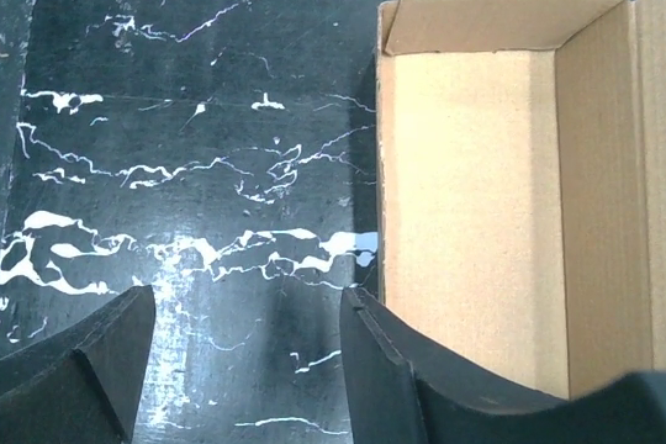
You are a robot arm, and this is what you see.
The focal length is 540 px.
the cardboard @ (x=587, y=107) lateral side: right
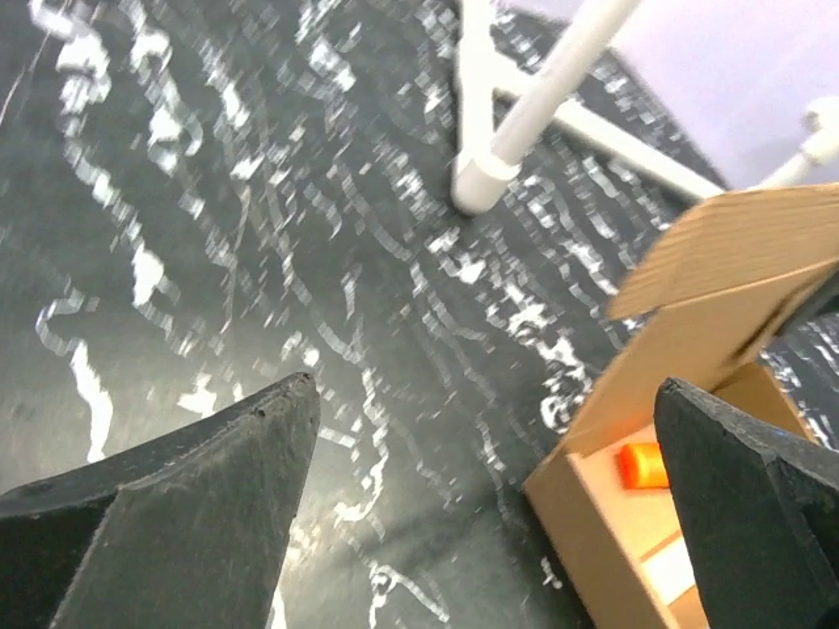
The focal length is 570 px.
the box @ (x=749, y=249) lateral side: right
